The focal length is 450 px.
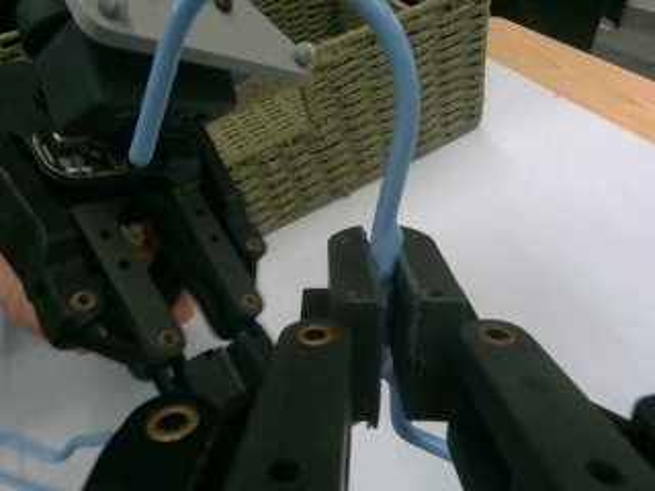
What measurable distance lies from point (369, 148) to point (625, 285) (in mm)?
194

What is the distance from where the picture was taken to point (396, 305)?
90mm

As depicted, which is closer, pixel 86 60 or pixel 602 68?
pixel 86 60

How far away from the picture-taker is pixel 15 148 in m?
0.122

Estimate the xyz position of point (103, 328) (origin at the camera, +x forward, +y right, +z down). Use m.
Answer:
(0.123, -0.061, 0.023)

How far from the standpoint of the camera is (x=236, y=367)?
138 mm

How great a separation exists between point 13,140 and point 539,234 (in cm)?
29.1

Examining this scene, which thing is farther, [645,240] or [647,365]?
[645,240]

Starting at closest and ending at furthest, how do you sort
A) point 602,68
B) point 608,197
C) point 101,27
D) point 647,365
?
point 101,27 < point 647,365 < point 608,197 < point 602,68

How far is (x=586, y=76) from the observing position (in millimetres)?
431

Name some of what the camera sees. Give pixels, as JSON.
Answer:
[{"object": "hook", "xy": [404, 131]}]

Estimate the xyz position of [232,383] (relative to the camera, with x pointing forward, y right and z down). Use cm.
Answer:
(13.4, -2.9, 4.2)

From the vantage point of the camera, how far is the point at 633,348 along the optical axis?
24.1 centimetres

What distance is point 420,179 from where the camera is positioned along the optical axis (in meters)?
0.354

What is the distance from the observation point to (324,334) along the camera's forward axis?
72 mm

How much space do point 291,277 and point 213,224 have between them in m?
0.166

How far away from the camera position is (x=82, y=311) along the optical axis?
0.115 m

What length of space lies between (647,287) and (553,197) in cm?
8.7
